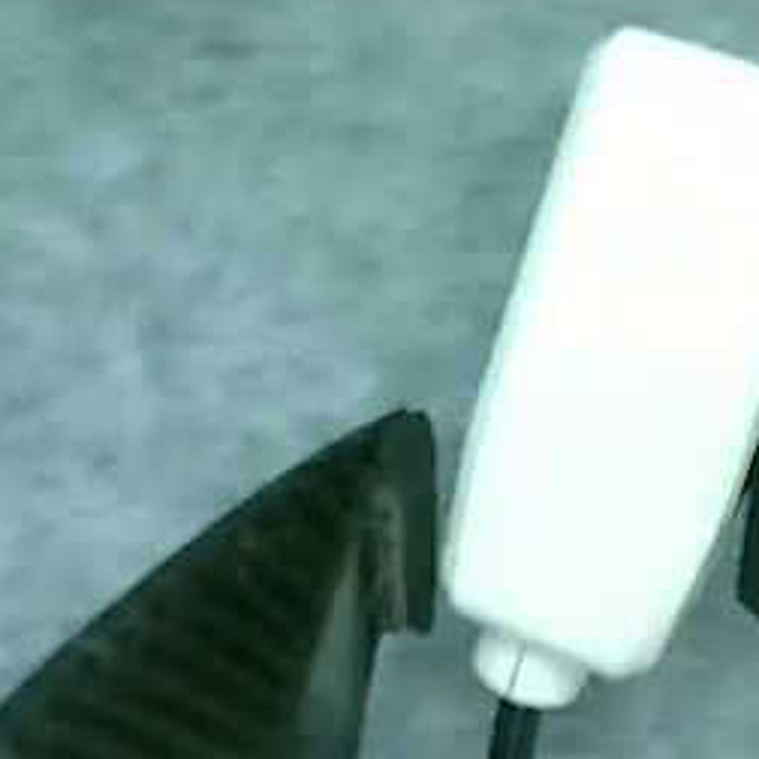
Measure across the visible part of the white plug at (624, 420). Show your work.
True span ≈ 6.8 cm
Edges: (532, 704), (741, 60)
Span in pixels = √((741 − 532)² + (704 − 60)²) = 677 px
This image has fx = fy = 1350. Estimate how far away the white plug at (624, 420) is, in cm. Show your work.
Depth = focal length × true span / span in pixels = 1350 × 6.8 / 677 = 13.6 cm
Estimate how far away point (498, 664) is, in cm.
13.4
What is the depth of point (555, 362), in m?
0.125
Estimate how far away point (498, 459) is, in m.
0.127
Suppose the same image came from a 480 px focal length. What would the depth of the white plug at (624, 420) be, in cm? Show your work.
Depth = focal length × true span / span in pixels = 480 × 6.8 / 677 = 4.8 cm
